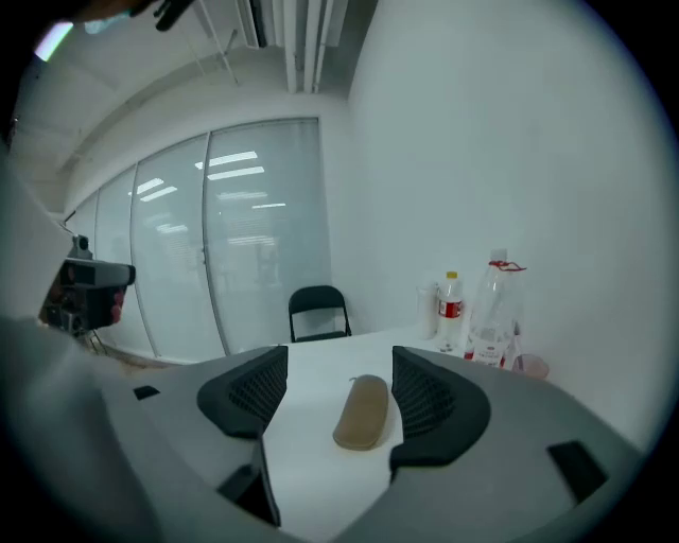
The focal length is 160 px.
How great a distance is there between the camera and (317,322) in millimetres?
1427

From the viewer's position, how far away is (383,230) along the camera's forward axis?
850 mm

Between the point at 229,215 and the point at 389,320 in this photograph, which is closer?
the point at 389,320

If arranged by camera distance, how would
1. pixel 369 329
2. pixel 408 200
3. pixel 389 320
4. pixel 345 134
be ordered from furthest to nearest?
pixel 345 134, pixel 369 329, pixel 389 320, pixel 408 200

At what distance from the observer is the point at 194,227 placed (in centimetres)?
113.9

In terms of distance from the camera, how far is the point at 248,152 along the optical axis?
3.765ft

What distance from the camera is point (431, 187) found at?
45.8 centimetres

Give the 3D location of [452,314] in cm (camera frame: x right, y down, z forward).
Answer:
(32.1, 12.9, 39.0)

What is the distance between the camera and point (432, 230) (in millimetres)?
487

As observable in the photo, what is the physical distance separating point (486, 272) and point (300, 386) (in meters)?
0.536

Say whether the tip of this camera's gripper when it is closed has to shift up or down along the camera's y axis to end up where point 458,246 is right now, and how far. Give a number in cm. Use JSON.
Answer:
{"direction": "up", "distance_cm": 11.6}

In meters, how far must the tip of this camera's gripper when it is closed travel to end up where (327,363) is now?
0.412

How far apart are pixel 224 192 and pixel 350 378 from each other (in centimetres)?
162.2

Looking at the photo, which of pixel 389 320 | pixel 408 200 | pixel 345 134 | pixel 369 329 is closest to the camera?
pixel 408 200

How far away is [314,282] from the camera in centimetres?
137.2

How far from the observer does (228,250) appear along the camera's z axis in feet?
4.016

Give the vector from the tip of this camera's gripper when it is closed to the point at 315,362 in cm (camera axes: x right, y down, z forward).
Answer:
(-6.6, 23.5, 34.4)

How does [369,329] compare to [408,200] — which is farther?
[369,329]

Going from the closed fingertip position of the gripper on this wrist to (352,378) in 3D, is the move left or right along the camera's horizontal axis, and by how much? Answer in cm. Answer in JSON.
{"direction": "right", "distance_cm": 4.3}

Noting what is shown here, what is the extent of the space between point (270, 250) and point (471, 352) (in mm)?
1379

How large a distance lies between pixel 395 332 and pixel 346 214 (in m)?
1.033

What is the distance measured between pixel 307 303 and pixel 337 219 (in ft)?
2.425

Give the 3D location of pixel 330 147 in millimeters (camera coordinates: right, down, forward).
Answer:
(-79, -1086, 1235)

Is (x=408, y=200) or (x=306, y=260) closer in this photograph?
(x=408, y=200)

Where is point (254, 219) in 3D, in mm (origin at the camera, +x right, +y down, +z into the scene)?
(-720, -423, 1231)

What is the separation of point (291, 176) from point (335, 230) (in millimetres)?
616

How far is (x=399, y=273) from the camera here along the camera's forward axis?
72.3cm
